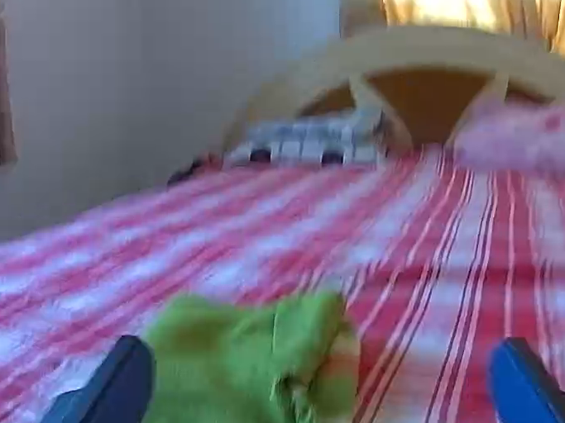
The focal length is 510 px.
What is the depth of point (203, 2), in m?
2.333
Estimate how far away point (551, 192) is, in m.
1.247
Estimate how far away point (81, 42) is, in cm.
202.7
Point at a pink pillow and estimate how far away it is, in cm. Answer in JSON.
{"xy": [563, 141], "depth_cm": 149.4}
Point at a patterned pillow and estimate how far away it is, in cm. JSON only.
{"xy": [334, 138], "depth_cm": 187.1}
